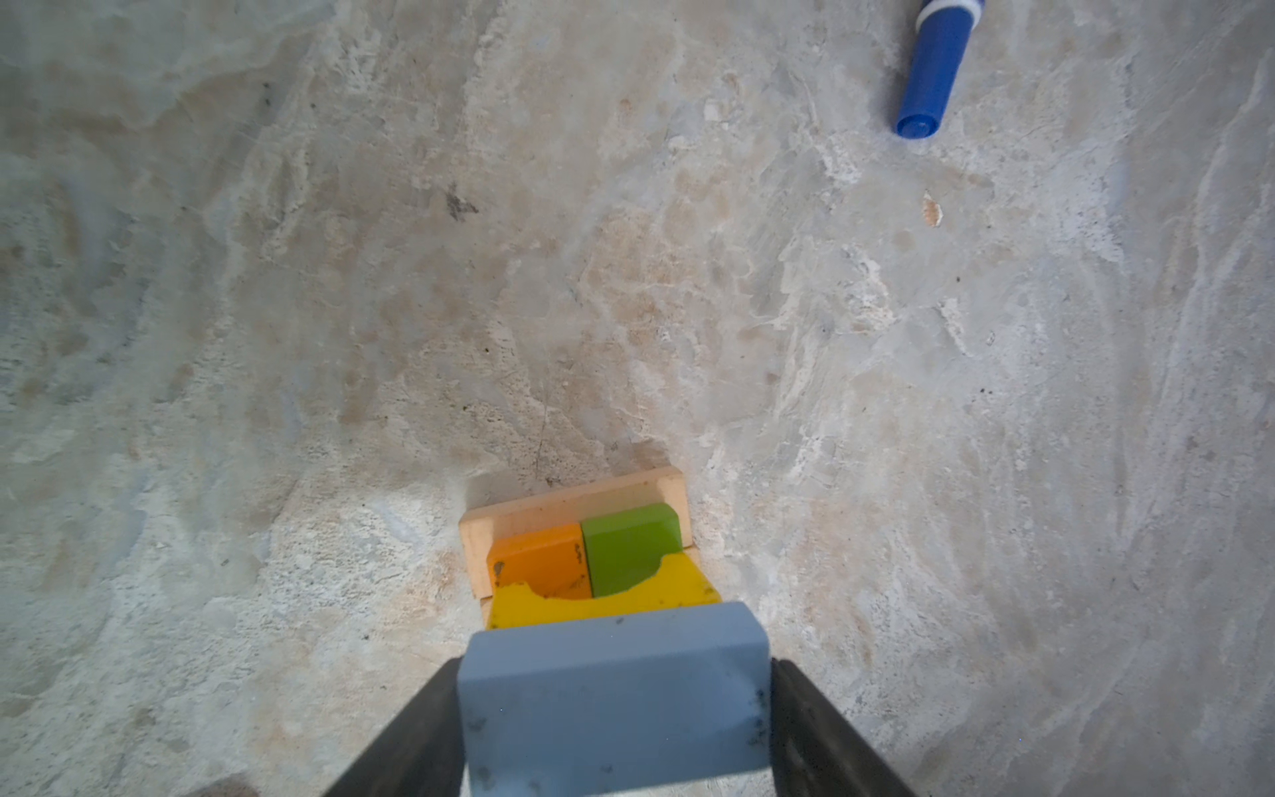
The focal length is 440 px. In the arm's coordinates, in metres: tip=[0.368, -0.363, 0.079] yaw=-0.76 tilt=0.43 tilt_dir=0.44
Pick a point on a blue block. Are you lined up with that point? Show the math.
Blue block: at (615, 696)
Spot straight below the gripper: (611, 683)
Gap right in the picture ~ 0.000 m
Gap up in the picture ~ 0.000 m
Picture right, in the arm's axes = (cos(yaw), sin(yaw)) = (cos(-0.76), sin(-0.76)) = (0.725, -0.689)
Picture up, in the arm's axes = (-sin(yaw), cos(yaw)) = (0.689, 0.725)
Move = gap right * picture right + gap up * picture up = 0.000 * (0.725, -0.689) + 0.000 * (0.689, 0.725) = (0.000, 0.000) m
Goal = tip + move = (0.368, -0.363) + (0.000, 0.000) = (0.368, -0.363) m
Distance to move = sqrt(0.000**2 + 0.000**2) = 0.000 m
Lined up (within 0.02 m)? 0.000 < 0.02, so yes
